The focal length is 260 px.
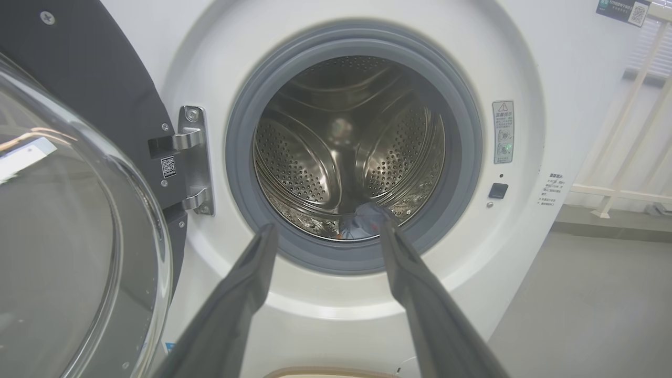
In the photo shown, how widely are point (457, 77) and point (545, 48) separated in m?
0.093

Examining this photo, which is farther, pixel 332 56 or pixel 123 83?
pixel 332 56

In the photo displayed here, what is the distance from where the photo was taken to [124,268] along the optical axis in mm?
198

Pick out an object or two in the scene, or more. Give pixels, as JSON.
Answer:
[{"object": "drum", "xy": [315, 157]}]

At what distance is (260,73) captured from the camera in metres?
0.269

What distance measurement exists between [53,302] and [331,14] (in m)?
0.330

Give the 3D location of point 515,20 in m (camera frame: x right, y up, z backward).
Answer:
(0.181, 0.166, -0.248)

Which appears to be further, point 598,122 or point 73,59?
point 598,122

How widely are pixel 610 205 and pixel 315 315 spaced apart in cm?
159.7

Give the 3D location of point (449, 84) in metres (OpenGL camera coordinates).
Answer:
(0.127, 0.112, -0.283)

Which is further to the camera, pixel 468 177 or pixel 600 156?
pixel 600 156

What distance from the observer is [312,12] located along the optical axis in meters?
0.249

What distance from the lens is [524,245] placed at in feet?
1.198

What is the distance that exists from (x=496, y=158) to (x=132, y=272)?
404mm

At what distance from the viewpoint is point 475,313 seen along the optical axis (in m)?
0.418

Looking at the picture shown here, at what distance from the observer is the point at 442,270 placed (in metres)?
0.399

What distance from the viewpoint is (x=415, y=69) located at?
27.7cm

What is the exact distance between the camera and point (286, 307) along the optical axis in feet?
1.308
